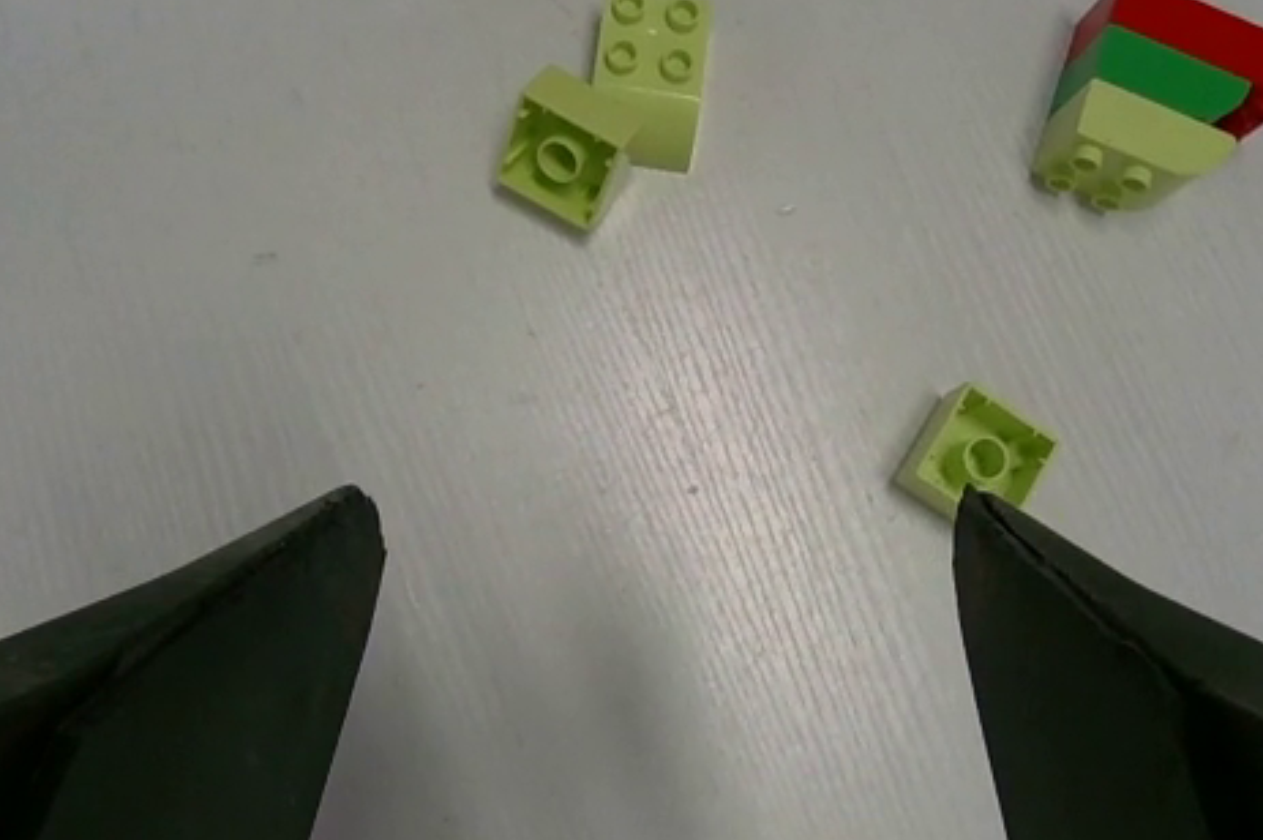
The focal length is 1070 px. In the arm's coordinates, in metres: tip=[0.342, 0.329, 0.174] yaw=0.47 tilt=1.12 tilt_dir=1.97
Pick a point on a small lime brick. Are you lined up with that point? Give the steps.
Small lime brick: at (972, 443)
Going straight down, the gripper lands at: (606, 583)
Offset right in the image ~ 0.100 m
Offset up in the image ~ 0.040 m
Image right, in the arm's axes = (cos(yaw), sin(yaw)) = (cos(0.47), sin(0.47)) = (0.892, 0.453)
Image up, in the arm's axes = (-sin(yaw), cos(yaw)) = (-0.453, 0.892)
Move = offset right * image right + offset up * image up = 0.100 * (0.892, 0.453) + 0.040 * (-0.453, 0.892) = (0.071, 0.081) m
Target = tip + move = (0.342, 0.329) + (0.071, 0.081) = (0.413, 0.410) m
Length of the move = sqrt(0.071**2 + 0.081**2) = 0.108 m
Lined up (within 0.02 m)? 0.108 >= 0.02, so no
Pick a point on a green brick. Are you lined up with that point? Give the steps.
Green brick: at (650, 55)
Going straight down, the gripper lands at: (606, 583)
Offset right in the image ~ 0.006 m
Offset up in the image ~ 0.149 m
Image right, in the arm's axes = (cos(yaw), sin(yaw)) = (cos(0.47), sin(0.47)) = (0.892, 0.453)
Image up, in the arm's axes = (-sin(yaw), cos(yaw)) = (-0.453, 0.892)
Move = offset right * image right + offset up * image up = 0.006 * (0.892, 0.453) + 0.149 * (-0.453, 0.892) = (-0.062, 0.136) m
Target = tip + move = (0.342, 0.329) + (-0.062, 0.136) = (0.280, 0.465) m
Length of the move = sqrt((-0.062)**2 + 0.136**2) = 0.149 m
Lined up (within 0.02 m)? 0.149 >= 0.02, so no
